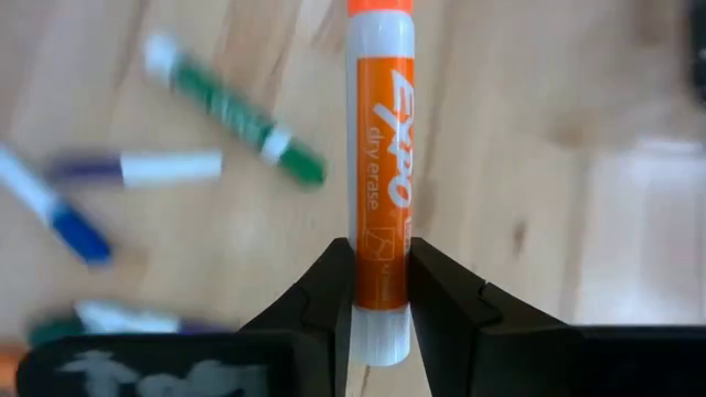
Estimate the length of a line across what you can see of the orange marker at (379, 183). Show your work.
Actual span ≈ 1.6 cm
Endpoints: (349, 183), (412, 183)
Apparent span = 412 - 349 = 63 px
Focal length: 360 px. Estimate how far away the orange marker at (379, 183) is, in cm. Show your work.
Depth = focal length × actual span / apparent span = 360 × 1.6 / 63 = 9.1 cm
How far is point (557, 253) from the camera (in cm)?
23.5
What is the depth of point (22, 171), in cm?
18.5
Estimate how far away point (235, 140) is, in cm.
21.2
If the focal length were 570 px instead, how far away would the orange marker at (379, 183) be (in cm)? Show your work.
Depth = focal length × actual span / apparent span = 570 × 1.6 / 63 = 14.5 cm
